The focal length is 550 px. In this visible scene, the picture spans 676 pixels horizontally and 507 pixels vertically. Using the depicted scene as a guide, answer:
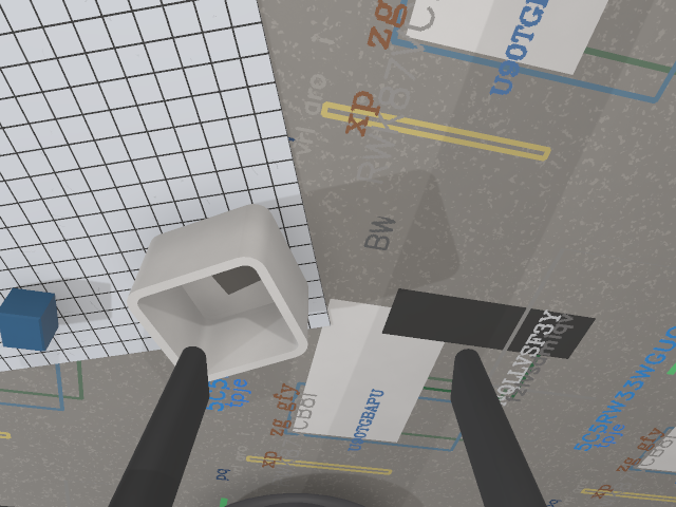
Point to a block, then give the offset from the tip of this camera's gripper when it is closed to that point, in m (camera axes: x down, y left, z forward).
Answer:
[29,319], offset (0.021, 0.221, 0.272)

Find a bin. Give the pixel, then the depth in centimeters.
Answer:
[214, 313], 43.2 centimeters

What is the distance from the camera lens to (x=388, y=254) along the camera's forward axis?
409 mm

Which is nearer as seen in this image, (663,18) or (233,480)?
(663,18)

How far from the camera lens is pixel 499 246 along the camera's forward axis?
0.41 metres

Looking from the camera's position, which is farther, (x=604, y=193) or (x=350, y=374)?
(x=350, y=374)

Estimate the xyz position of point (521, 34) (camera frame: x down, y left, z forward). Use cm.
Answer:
(-12.7, -10.6, 31.7)

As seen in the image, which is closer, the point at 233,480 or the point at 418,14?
the point at 418,14

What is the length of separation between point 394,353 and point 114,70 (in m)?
0.30

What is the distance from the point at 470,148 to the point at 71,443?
1.518 feet

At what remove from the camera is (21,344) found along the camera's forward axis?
408 mm

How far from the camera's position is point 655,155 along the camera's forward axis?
0.37 m

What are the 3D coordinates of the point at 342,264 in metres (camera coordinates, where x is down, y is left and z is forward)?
(0.008, -0.004, 0.413)

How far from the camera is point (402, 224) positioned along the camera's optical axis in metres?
0.39

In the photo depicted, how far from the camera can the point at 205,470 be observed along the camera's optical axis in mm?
567

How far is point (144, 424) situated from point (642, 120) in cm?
48.3

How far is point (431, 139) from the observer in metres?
0.35

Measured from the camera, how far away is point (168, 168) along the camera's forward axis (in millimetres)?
359

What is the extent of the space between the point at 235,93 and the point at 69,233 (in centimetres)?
16.2
